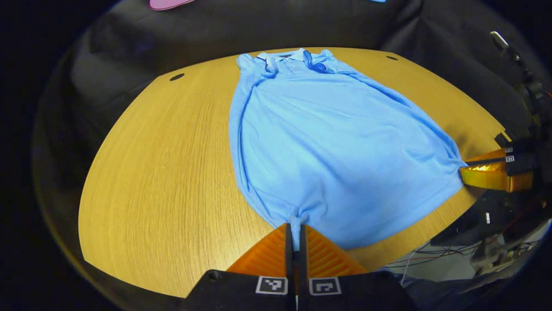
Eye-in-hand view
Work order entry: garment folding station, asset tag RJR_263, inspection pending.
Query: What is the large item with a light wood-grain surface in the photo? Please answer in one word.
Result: Table
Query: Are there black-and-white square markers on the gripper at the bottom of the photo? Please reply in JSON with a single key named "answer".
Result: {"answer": "yes"}
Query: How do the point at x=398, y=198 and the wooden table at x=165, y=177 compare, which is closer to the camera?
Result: It looks like the point at x=398, y=198 is nearer.
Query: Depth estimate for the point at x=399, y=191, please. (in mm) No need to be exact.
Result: Close to 149 mm.
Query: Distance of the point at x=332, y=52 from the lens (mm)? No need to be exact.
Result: Estimated at 514 mm.
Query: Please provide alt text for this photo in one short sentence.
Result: A light-blue garment lies spread on a wooden table while grippers hold its lower edge.
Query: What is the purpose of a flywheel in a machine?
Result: A flywheel stores rotational energy and helps to keep the machine's speed steady.
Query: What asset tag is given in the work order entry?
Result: The asset tag is RJR_263.
